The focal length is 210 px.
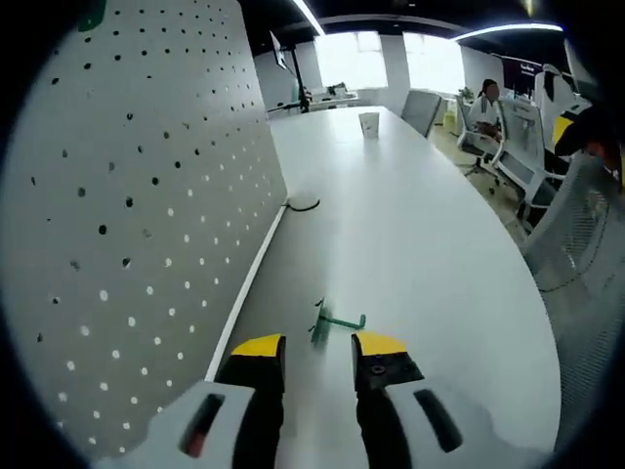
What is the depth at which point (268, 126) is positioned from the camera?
0.269 m

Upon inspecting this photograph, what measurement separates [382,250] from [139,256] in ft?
0.760

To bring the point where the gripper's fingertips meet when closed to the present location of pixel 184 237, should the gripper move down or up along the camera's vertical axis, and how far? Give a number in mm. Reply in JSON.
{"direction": "up", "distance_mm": 51}

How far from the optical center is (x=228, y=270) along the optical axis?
0.617ft

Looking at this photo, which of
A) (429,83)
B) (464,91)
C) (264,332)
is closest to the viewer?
(264,332)

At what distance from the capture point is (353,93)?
2.885 meters

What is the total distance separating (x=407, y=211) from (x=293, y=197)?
19.4 centimetres

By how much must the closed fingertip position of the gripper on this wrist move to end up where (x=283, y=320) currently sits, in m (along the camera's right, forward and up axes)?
(-0.028, 0.060, -0.027)

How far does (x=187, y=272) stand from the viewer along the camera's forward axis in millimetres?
136

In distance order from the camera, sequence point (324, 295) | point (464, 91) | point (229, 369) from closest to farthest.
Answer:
point (229, 369) < point (324, 295) < point (464, 91)

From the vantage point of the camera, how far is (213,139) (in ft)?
0.524

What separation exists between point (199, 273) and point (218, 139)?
125 mm

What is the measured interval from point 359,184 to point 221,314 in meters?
0.306

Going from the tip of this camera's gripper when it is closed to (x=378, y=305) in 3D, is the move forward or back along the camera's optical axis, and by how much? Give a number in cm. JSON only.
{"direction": "forward", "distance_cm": 5.5}

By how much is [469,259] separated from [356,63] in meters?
5.713

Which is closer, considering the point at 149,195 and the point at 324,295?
the point at 149,195

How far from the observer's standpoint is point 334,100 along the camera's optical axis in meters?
2.849

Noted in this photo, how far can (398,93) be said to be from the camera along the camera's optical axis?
4.050m

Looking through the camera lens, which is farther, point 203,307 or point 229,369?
point 203,307

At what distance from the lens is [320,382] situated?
0.440ft

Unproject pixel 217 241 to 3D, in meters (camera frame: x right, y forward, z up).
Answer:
(-0.090, 0.174, -0.002)

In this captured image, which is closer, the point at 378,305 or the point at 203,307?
the point at 203,307

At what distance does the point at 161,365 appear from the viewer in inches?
3.68

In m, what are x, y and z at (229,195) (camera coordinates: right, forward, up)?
(-0.086, 0.193, 0.043)

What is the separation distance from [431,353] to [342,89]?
13.359ft

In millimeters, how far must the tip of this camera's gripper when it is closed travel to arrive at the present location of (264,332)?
79

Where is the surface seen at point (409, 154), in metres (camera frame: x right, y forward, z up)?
(0.234, 0.449, 0.210)
